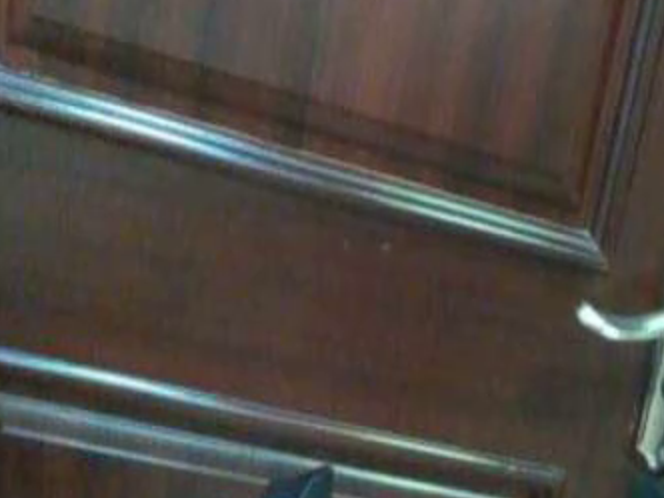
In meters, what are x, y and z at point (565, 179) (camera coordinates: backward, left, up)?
(-0.455, -0.170, 0.039)

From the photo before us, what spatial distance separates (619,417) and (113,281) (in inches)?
15.03

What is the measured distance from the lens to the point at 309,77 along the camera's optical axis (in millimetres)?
455

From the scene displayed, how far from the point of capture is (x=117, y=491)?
0.512 m

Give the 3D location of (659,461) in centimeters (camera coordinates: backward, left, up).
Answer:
(-47.1, -25.5, -12.5)

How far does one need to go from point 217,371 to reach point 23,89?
0.186m

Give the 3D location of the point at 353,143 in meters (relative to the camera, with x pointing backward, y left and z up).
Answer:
(-0.460, -0.017, 0.055)

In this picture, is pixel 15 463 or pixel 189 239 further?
pixel 15 463

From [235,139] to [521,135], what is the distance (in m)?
0.198

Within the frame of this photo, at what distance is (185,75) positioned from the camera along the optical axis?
460 millimetres

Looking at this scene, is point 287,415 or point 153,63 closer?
point 153,63

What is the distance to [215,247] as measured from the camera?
476 millimetres

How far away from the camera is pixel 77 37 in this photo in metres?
0.460

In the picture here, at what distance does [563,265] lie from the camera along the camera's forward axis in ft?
1.519

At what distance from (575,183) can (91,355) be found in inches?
14.08

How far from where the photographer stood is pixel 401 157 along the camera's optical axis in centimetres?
46.0

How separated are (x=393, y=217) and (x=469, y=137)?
2.70 inches

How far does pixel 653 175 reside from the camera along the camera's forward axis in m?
0.449

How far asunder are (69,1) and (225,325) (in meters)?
0.186

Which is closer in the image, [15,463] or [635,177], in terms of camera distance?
[635,177]

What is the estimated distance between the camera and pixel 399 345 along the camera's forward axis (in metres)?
0.481
